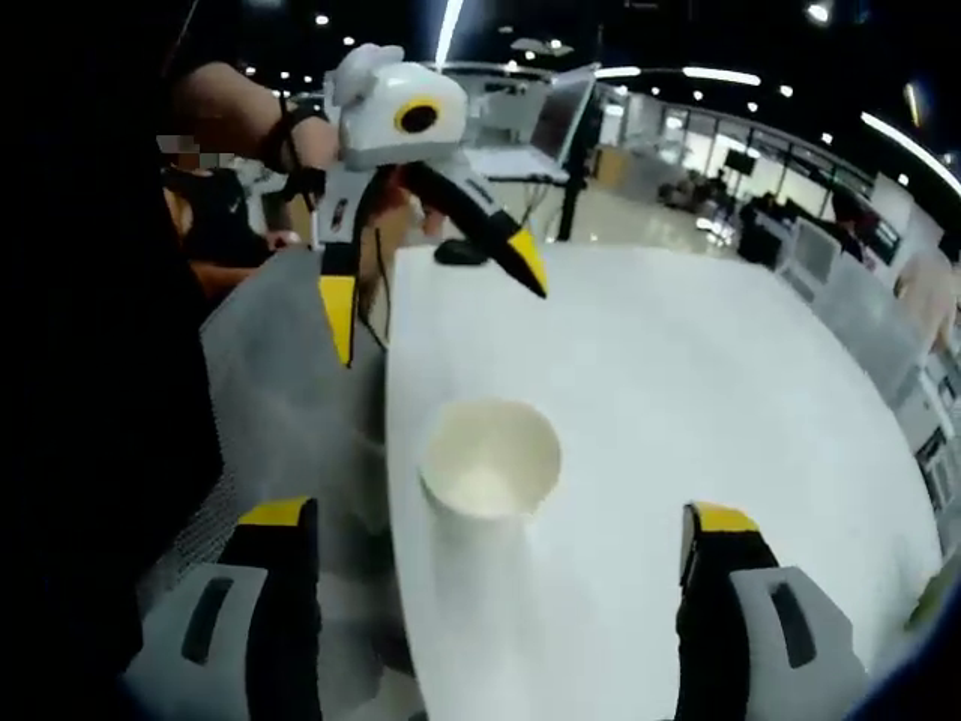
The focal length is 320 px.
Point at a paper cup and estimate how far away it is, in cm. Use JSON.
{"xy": [491, 458], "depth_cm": 16.7}
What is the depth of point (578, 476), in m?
0.262
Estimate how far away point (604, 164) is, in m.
4.088
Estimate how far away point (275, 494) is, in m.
0.163
